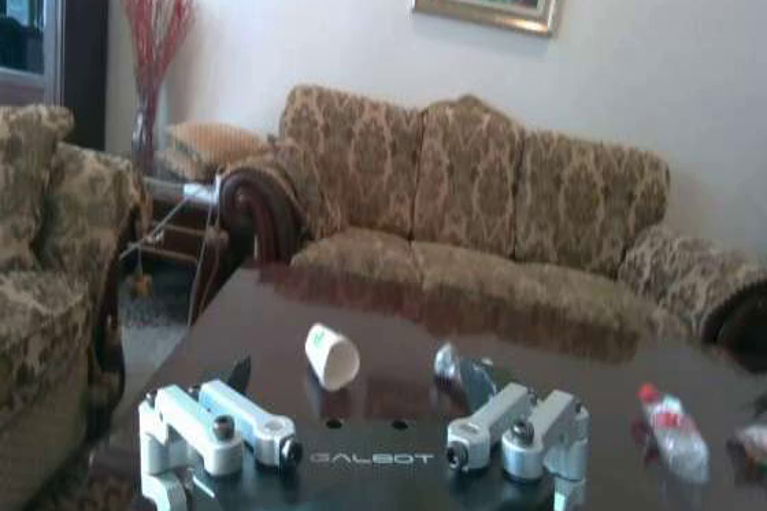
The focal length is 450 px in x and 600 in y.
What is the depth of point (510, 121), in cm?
243.5
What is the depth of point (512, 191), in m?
2.37
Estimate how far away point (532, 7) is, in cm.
253.7
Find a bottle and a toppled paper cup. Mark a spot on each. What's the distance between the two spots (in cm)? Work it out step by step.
Bottle: at (682, 450), depth ≈ 75.7 cm
Toppled paper cup: at (333, 356), depth ≈ 81.5 cm
Gap across the image ≈ 60.7 cm
Depth gap = 81.5 − 75.7 = 5.8 cm
Distance = √(gap across the image² + depth gap²) = √(60.7² + 5.8²) = 61.0 cm
